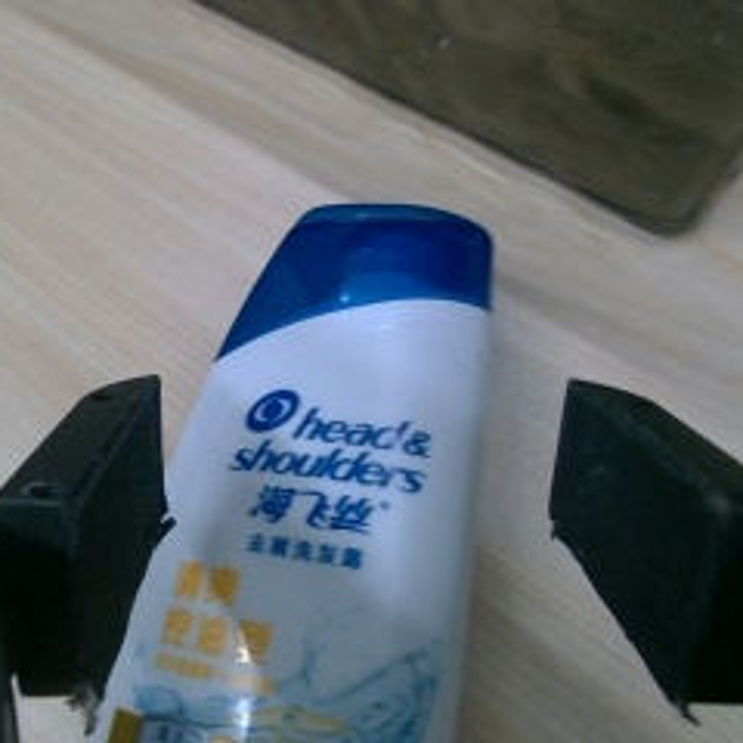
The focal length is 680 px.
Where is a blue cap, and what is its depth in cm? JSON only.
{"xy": [363, 255], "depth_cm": 13.0}
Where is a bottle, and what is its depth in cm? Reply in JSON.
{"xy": [292, 645], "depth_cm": 9.8}
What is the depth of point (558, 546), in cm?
13.4
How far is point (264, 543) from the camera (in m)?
0.11
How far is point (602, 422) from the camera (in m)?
0.09
